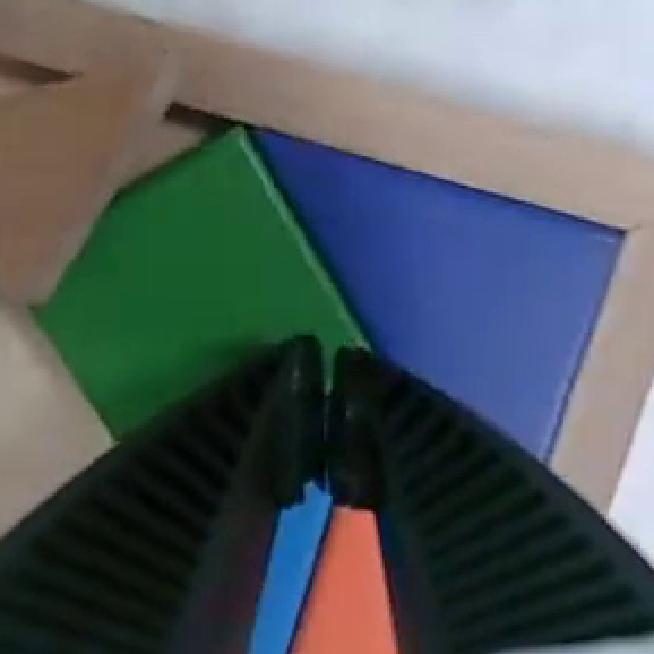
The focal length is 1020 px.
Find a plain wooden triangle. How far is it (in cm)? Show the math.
Position in the image: (1, 179)
Edge pixels: (2, 98), (60, 272)
Size in pixels = sqrt((60 - 2)^2 + (272 - 98)^2) = 183 px
Actual size: about 2.3 cm
Depth = focal length * actual size / size in pixels = 1020 * 2.3 / 183 = 12.8 cm
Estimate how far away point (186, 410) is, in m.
0.110
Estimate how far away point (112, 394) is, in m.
0.130
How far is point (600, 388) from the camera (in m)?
0.129
